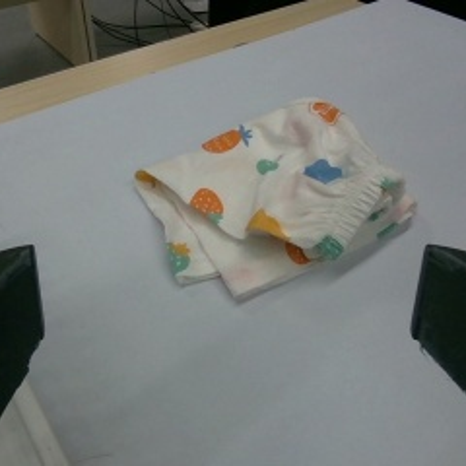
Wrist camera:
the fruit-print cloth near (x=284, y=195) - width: 14.7 centimetres
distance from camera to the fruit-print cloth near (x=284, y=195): 26.4 centimetres
